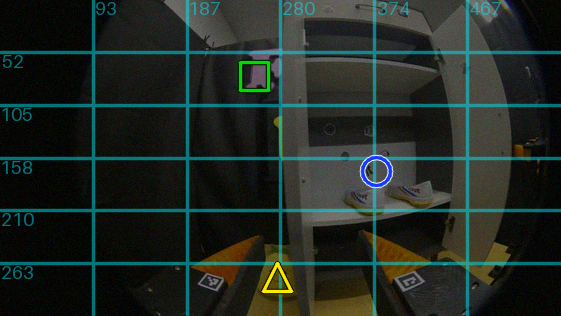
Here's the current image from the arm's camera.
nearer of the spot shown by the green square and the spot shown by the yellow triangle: spot shown by the yellow triangle
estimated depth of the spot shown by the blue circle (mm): 708
